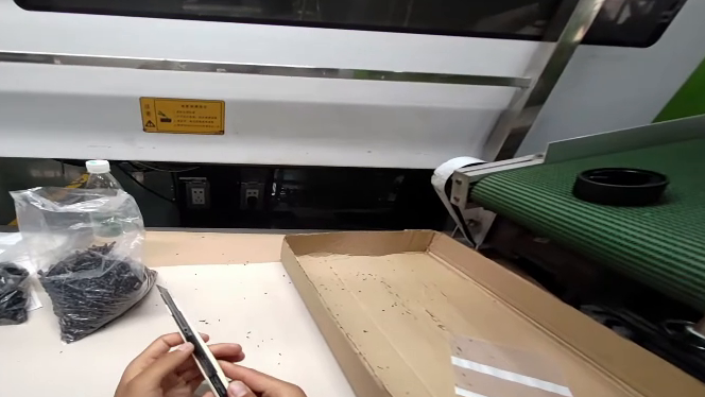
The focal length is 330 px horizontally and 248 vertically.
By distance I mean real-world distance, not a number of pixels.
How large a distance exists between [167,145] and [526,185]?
0.58m

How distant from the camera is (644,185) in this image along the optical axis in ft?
1.51

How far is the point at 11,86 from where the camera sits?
0.47 meters

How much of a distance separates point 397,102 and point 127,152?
513 mm

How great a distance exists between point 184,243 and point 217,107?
35.0 cm

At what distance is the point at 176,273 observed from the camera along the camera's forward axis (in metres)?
0.49

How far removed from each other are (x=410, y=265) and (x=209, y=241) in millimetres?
394

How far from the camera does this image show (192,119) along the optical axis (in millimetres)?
572

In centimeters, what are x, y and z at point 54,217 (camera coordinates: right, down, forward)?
(-35.1, 2.6, 31.8)

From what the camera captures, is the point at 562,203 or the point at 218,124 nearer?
the point at 562,203

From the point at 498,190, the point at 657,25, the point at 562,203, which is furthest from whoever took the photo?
the point at 657,25

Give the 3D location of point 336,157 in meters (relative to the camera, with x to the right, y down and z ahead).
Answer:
(-0.040, -0.109, 0.704)

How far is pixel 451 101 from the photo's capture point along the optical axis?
694 mm

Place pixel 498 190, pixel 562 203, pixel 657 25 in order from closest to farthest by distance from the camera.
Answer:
1. pixel 562 203
2. pixel 498 190
3. pixel 657 25

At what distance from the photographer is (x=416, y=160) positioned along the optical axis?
0.78m

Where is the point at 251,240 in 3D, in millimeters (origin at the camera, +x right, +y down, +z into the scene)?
(-207, 115, 658)

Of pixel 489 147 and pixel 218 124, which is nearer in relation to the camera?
pixel 218 124

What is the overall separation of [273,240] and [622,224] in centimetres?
49.8

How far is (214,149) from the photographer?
61.4cm

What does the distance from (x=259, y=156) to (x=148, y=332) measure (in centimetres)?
45.4

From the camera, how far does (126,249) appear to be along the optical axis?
0.39 m

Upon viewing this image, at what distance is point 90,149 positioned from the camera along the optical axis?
0.55 m
